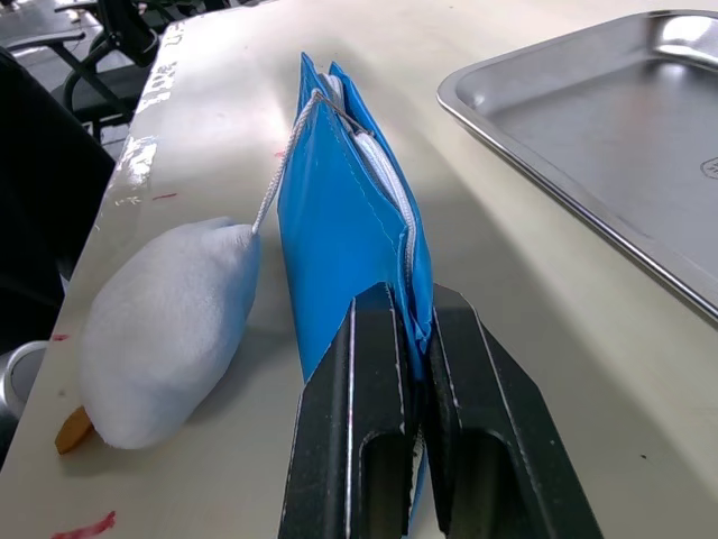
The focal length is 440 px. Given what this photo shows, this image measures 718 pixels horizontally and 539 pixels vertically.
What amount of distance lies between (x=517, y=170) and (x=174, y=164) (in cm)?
23.2

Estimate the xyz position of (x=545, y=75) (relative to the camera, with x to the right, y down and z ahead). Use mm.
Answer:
(125, -129, 294)

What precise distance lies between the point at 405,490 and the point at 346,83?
132 millimetres

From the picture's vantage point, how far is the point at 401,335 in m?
0.072

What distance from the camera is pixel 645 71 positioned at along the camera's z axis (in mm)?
299

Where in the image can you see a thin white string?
(282,166)

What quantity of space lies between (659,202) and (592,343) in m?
0.092

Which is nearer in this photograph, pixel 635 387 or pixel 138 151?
pixel 635 387

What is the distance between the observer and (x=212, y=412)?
0.510 feet

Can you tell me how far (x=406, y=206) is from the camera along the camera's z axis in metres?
0.099

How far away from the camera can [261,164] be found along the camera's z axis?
29.1cm

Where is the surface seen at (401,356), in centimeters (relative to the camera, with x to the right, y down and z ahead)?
(0.6, 1.4, 6.7)

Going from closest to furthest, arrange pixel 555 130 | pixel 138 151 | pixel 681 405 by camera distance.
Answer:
pixel 681 405 → pixel 555 130 → pixel 138 151

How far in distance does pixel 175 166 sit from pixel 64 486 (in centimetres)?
22.1

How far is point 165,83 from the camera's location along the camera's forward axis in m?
0.456

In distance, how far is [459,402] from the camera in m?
0.062

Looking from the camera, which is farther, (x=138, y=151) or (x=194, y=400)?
(x=138, y=151)

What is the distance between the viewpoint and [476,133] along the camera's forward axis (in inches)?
9.91
